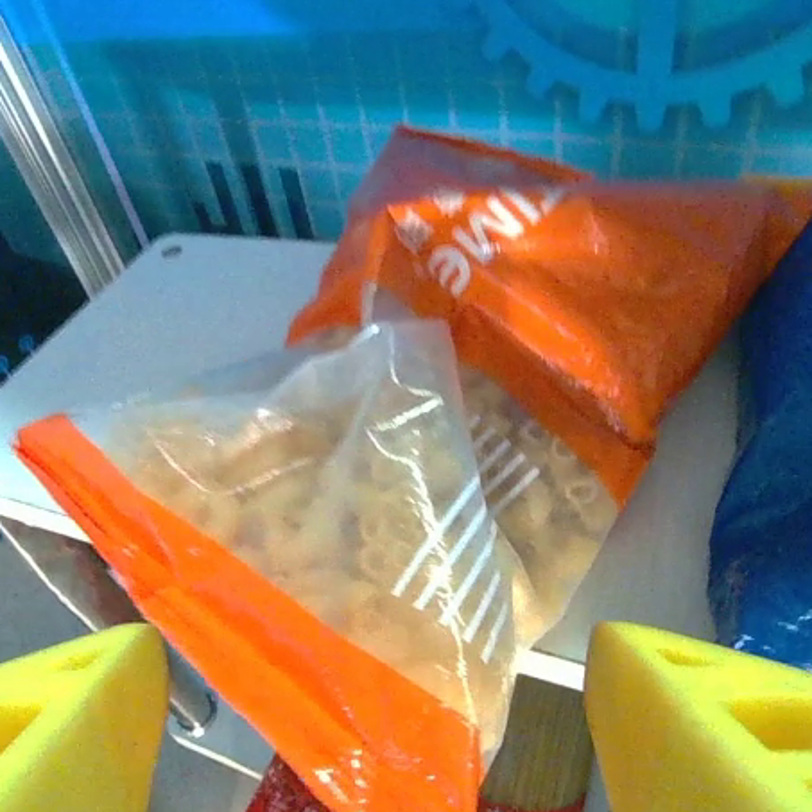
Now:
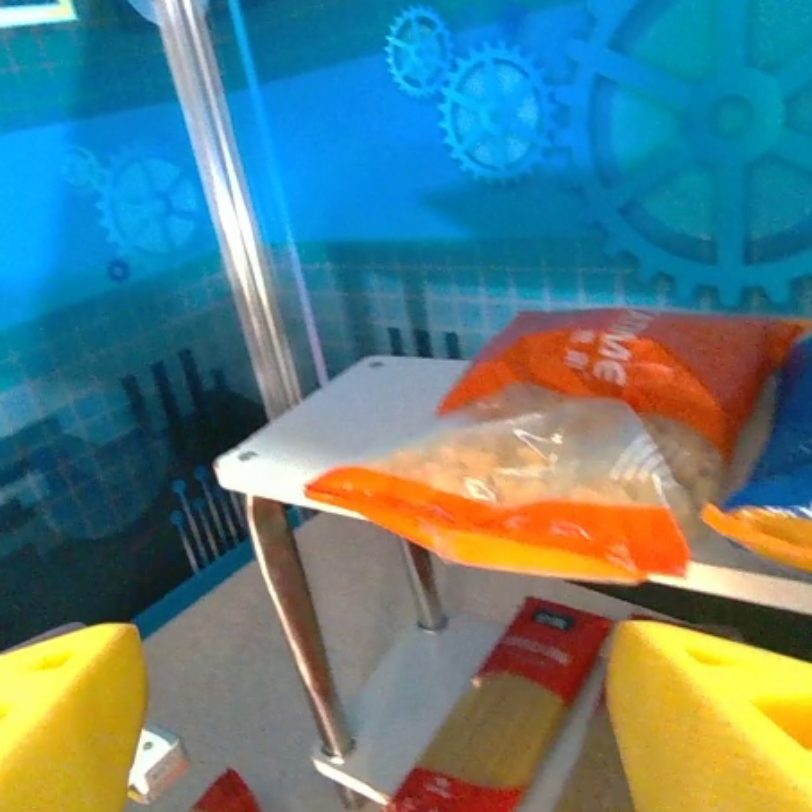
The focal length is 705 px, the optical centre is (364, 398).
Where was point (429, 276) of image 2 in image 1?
[247, 91]
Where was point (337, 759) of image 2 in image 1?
[197, 731]
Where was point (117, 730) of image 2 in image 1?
on the gripper
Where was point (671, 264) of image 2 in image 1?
[573, 72]
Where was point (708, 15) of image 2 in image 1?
out of view
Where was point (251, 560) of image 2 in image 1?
hidden
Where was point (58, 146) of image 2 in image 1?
out of view
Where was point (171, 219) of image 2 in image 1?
out of view
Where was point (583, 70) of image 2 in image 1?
out of view
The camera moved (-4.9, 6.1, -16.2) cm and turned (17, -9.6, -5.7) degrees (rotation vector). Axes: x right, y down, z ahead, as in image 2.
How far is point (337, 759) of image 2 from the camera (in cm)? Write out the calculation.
Match in image 1: (197, 731)
Lens distortion: small
Corrected for the turn = (197, 731) rotated by (-17, 9.6, 5.7) degrees = (248, 1003)
Parallax in y = 1003 - 759 = 244 px
Pixels from centre = 1003 - 398 = 605 px
Depth = (focal length * move down - pixels from centre * move ahead) / parallax = (705 * 6.1 - 605 * (-16.2)) / 244 = (4300.5 - (-9801)) / 244 = 14101.5 / 244 = 57.8 cm
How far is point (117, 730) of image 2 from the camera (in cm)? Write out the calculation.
Match in image 1: it moves with the camera, so can't triangulate
Depth ≈ 8.4 cm
